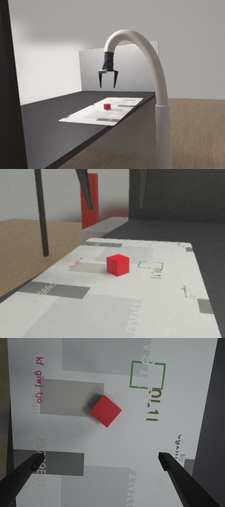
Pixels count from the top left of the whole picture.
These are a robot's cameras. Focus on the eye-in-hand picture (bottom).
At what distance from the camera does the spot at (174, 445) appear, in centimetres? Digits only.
25.7

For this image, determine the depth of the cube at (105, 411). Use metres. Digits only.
0.206

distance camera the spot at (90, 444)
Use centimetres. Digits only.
25.1

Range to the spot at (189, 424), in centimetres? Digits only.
25.1

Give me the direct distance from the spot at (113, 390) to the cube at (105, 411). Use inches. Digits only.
2.0

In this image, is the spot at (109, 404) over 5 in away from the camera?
Yes.

